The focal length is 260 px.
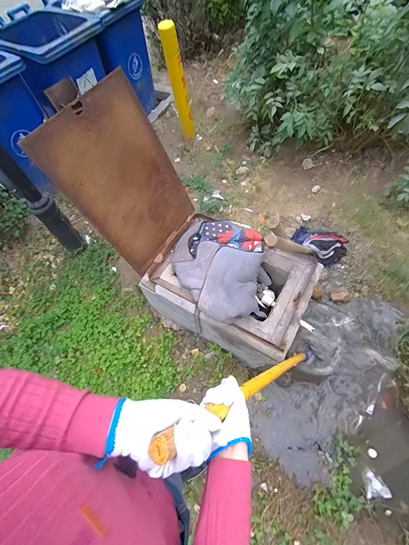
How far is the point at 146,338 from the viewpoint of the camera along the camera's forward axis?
158.4 cm

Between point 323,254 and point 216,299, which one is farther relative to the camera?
point 323,254

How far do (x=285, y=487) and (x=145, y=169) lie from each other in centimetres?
160.2

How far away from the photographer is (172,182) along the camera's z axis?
132.0cm

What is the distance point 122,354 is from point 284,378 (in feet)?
3.08

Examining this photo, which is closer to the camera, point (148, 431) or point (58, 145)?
point (148, 431)

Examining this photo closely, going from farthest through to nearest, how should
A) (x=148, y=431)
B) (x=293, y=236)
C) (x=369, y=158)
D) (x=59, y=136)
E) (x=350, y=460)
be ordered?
1. (x=369, y=158)
2. (x=293, y=236)
3. (x=350, y=460)
4. (x=59, y=136)
5. (x=148, y=431)

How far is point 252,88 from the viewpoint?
2.01 metres

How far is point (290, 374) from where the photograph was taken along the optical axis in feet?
4.78

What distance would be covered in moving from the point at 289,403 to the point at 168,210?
121.4 centimetres

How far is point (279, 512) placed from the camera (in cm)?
114.7

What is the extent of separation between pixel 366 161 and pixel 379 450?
7.123 ft

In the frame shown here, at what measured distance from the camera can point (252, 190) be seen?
2193mm

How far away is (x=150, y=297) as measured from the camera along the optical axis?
1.44 m

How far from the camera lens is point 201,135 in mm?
2545

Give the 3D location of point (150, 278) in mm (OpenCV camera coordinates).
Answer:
(-277, 29, 1322)

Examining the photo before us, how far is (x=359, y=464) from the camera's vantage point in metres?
1.24

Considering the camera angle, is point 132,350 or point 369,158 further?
point 369,158

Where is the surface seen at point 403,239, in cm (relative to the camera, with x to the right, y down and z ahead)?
(143.6, -24.2, 187.1)

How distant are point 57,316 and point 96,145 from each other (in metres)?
1.20

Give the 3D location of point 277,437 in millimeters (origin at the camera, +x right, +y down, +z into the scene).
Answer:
(371, 842, 1323)

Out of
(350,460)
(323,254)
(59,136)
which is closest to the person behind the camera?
(59,136)

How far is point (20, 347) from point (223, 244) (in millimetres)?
1449
